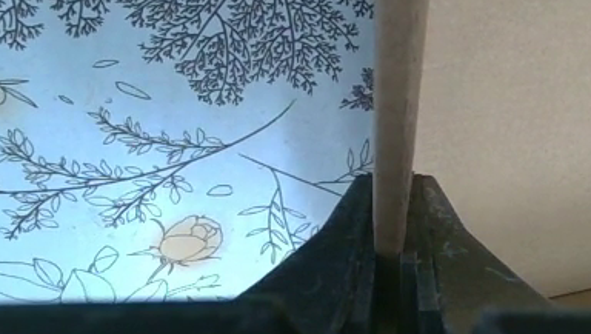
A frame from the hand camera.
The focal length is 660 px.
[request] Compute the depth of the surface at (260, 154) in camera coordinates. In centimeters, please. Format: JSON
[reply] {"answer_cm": 19.3}
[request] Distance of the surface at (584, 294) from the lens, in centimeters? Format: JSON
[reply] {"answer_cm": 21.6}
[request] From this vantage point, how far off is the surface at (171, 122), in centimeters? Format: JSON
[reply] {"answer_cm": 18.5}
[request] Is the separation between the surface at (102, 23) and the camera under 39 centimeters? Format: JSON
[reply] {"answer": true}
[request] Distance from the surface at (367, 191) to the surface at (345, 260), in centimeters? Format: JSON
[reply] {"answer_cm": 3.4}
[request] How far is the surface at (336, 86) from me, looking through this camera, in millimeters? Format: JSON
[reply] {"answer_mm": 183}
